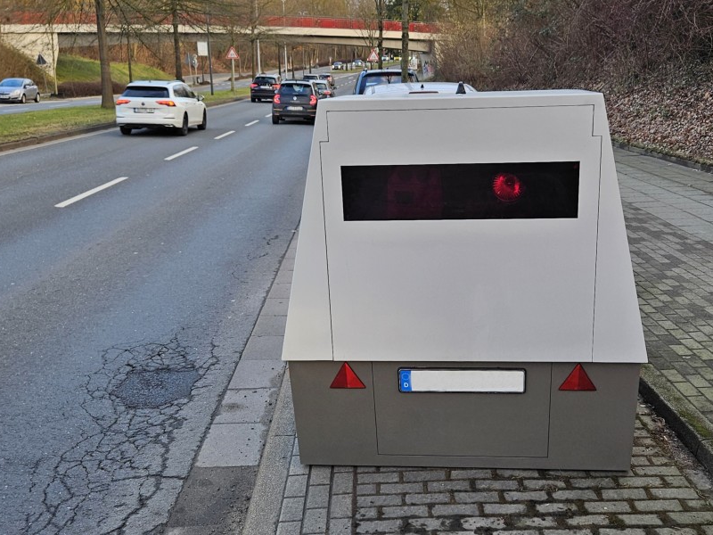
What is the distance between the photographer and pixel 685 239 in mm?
8460

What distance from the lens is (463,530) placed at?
3109 millimetres

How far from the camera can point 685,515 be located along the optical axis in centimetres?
319

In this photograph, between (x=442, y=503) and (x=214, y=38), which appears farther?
(x=214, y=38)

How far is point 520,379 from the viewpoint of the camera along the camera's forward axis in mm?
3404

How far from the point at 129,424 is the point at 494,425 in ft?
7.05

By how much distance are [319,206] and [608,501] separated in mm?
1742

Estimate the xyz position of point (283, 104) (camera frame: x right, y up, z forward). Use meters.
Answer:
(-2.78, 6.21, 29.80)

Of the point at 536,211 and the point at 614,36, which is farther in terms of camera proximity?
the point at 614,36

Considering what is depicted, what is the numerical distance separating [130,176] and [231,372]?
34.3ft

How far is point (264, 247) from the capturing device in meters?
8.96

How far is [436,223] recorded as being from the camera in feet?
10.7

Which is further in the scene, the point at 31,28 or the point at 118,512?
the point at 31,28

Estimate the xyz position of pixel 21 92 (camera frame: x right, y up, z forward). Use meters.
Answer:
(-20.53, 10.74, 47.65)

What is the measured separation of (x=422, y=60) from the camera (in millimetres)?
61570

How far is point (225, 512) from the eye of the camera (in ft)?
11.5

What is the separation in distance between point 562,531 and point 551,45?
25.6 m

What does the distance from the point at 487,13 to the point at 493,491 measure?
137ft

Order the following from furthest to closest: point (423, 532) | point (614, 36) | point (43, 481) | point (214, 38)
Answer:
point (214, 38), point (614, 36), point (43, 481), point (423, 532)

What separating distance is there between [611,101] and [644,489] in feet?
62.5

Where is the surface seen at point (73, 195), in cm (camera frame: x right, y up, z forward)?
(-456, 116, 1252)

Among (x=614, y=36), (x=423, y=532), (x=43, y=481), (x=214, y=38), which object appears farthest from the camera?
(x=214, y=38)

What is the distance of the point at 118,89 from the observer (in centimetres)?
6743
